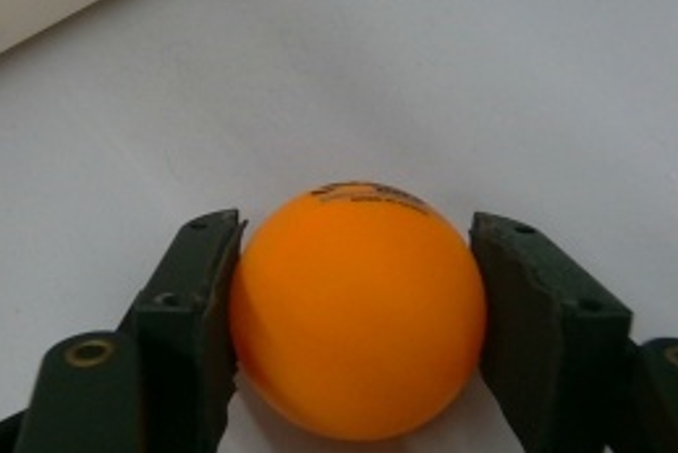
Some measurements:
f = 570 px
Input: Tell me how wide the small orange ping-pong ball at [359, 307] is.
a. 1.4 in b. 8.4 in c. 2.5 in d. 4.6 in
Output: a. 1.4 in
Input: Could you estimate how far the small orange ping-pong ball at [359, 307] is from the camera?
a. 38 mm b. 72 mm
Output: b. 72 mm
